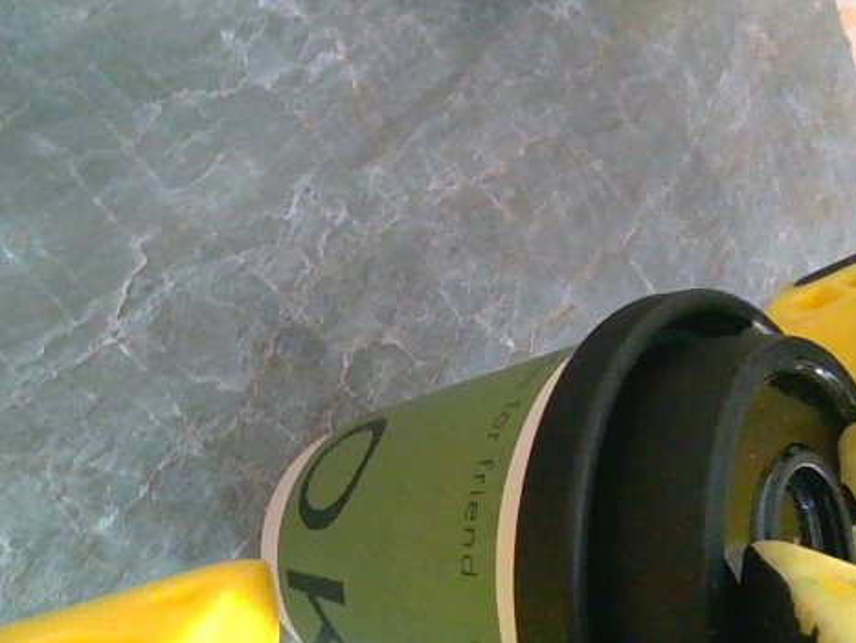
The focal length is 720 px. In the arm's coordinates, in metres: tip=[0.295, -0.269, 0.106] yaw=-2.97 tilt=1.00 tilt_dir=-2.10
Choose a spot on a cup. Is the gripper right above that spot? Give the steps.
Cup: pixel (427, 561)
Spot straight below the gripper: (499, 592)
Offset right in the picture ≈ 0.001 m
Offset up in the picture ≈ 0.003 m
Picture right, in the arm's axes = (cos(yaw), sin(yaw)) = (cos(-2.97), sin(-2.97)) = (-0.985, -0.171)
Picture up, in the arm's axes = (-sin(yaw), cos(yaw)) = (0.171, -0.985)
Move = offset right × picture right + offset up × picture up = 0.001 × (-0.985, -0.171) + 0.003 × (0.171, -0.985) = (0.000, -0.003) m
Goal = tip + move = (0.295, -0.269) + (0.000, -0.003) = (0.295, -0.272) m
Distance to move = √(0.000² + (-0.003)²) = 0.003 m
Lined up (within 0.02 m)? 0.003 < 0.02, so yes
